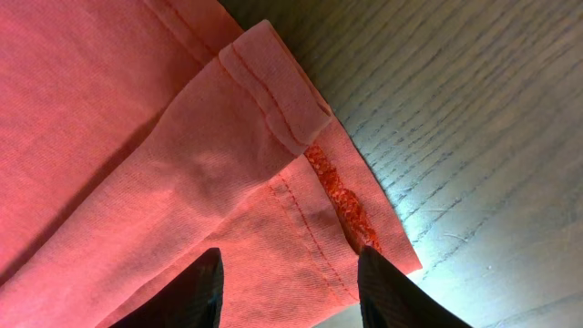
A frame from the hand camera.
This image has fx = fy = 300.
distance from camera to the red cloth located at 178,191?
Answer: The red cloth located at 178,191 sits about 11.2 centimeters away.
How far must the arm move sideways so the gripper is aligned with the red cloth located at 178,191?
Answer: Maybe 4.2 centimeters left.
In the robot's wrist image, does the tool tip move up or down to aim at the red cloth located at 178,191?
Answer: Up.
